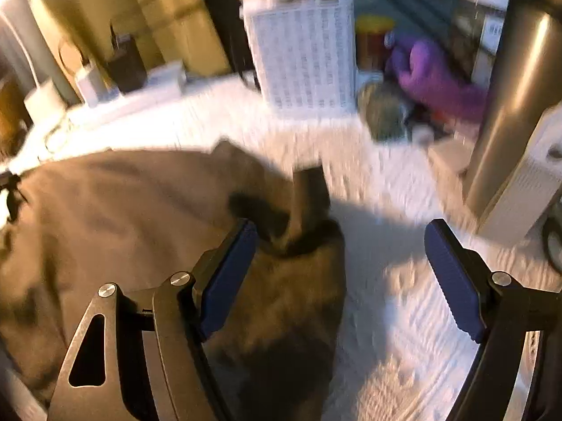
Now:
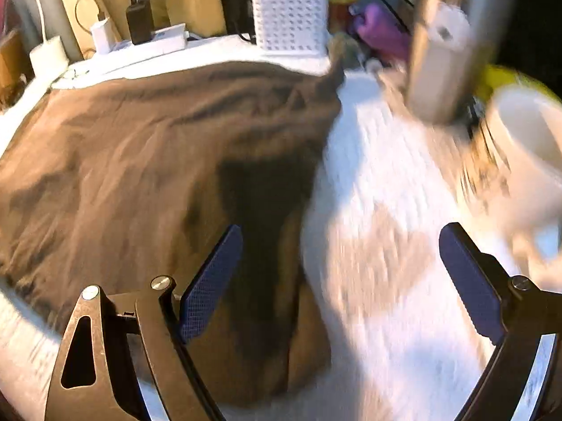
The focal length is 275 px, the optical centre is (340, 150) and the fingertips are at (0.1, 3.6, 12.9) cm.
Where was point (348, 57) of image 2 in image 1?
[386, 124]
